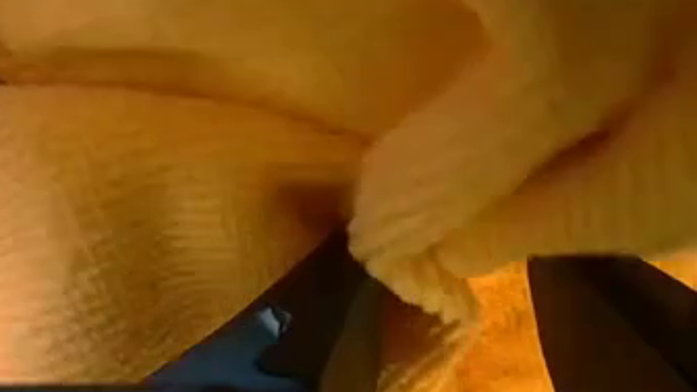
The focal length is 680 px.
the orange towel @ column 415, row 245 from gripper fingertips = 0.03 meters
